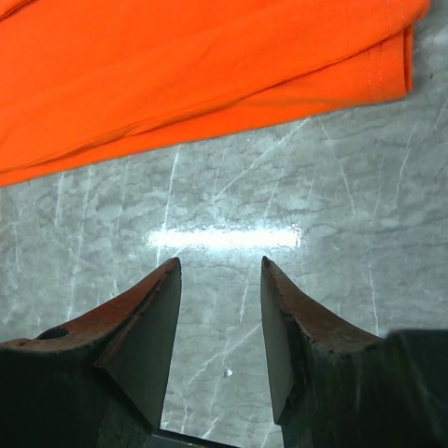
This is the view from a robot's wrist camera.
Camera view: the orange shirt seen at column 160, row 84 left or right of the gripper? Reply in plain English. Left, no doubt.
How far ahead of the fingertips is the orange shirt seen at column 160, row 84, measured along the gripper's pointing direction? Use mm. Reply in plain English. 148 mm.
